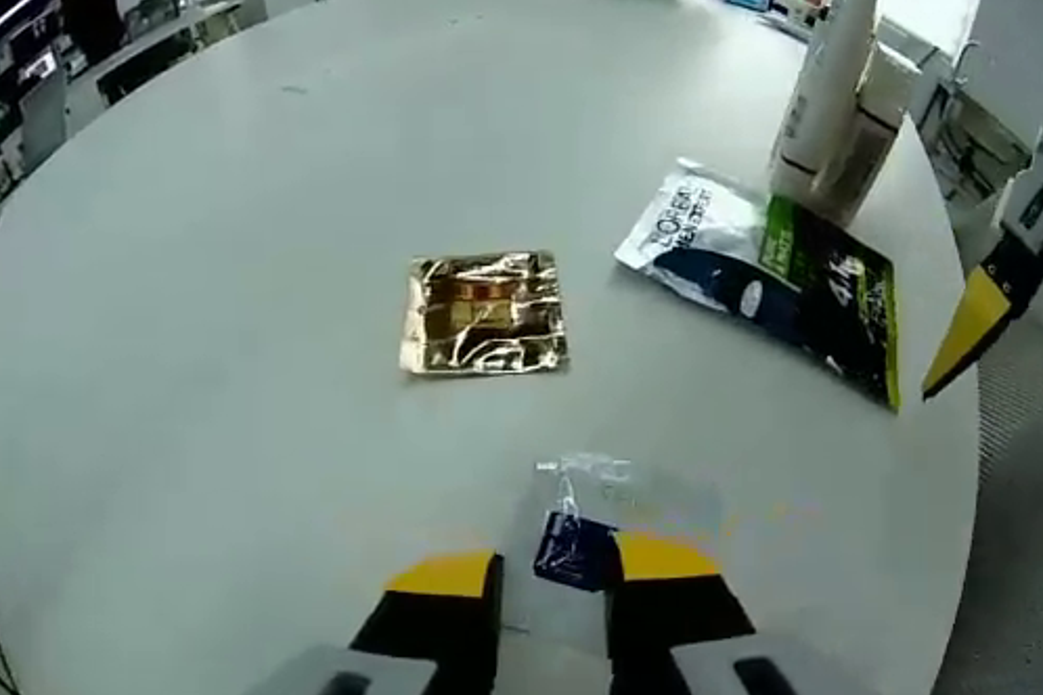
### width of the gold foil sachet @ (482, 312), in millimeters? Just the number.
64

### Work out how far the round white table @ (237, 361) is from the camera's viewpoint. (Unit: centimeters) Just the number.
15.6

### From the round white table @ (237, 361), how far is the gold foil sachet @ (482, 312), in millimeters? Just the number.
109

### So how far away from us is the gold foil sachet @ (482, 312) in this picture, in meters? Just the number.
0.178

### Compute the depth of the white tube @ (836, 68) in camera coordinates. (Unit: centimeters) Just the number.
15.8

